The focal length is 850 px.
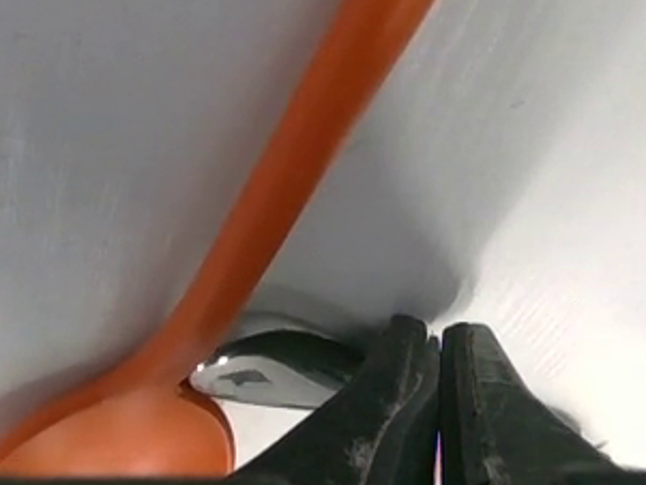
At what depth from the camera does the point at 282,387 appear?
0.441 feet

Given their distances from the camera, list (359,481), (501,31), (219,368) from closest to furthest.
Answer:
(359,481), (501,31), (219,368)

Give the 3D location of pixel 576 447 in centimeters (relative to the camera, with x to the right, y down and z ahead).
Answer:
(2.6, 2.1, 8.5)

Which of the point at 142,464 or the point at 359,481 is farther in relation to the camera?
the point at 142,464

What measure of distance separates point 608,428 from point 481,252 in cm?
15.5

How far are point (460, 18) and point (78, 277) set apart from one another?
0.053 m

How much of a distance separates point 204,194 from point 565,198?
0.214ft

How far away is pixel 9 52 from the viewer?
0.077m

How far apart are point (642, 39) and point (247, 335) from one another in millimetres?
70

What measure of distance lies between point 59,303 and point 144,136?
26 mm

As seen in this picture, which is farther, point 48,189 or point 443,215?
point 443,215

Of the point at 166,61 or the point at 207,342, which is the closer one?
the point at 166,61

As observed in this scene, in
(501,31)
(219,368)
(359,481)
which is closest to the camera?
(359,481)

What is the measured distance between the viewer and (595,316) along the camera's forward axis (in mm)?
184

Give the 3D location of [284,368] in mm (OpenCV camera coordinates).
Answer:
(-5, 19, 129)

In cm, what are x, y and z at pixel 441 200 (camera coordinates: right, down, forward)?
(1.7, -0.6, 12.2)

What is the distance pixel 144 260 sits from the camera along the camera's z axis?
0.343ft

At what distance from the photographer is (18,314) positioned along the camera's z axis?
0.103m

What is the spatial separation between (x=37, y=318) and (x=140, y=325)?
0.013m

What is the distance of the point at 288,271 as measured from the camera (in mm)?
119

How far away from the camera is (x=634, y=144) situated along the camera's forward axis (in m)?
0.133

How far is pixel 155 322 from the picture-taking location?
0.376 ft

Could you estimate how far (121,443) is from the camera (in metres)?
0.123
